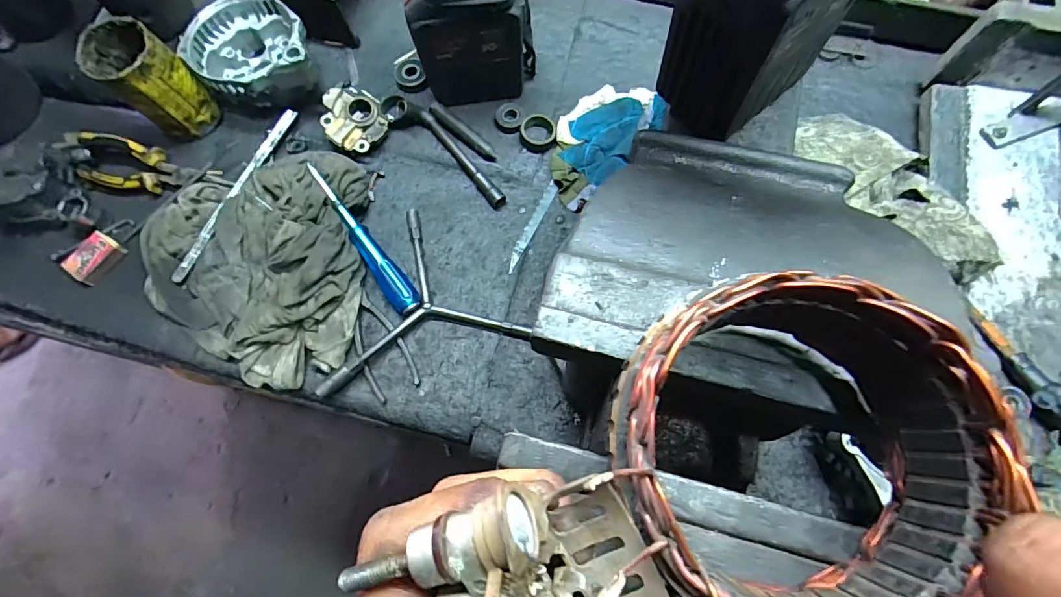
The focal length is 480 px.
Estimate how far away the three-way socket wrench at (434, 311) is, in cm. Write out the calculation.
Edges: (416, 211), (320, 399)
Real size across the line of sight ~ 22.0 cm
Apparent size = sqrt((416 - 320)**2 + (399 - 211)**2) = 211 px
Depth = focal length * real size / apparent size = 480 * 22.0 / 211 = 50.0 cm
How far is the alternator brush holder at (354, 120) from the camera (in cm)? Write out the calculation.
Edges: (319, 122), (389, 122)
Real size across the line of sight ~ 8.1 cm
Apparent size = 389 - 319 = 70 px
Depth = focal length * real size / apparent size = 480 * 8.1 / 70 = 55.5 cm
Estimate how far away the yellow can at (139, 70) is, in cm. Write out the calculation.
Edges: (85, 29), (218, 124)
Real size across the line of sight ~ 18.0 cm
Apparent size = sqrt((218 - 85)**2 + (124 - 29)**2) = 163 px
Depth = focal length * real size / apparent size = 480 * 18.0 / 163 = 53.0 cm
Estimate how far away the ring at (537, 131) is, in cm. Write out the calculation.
Edges: (537, 114), (537, 153)
Real size across the line of sight ~ 4.5 cm
Apparent size = 153 - 114 = 39 px
Depth = focal length * real size / apparent size = 480 * 4.5 / 39 = 55.4 cm
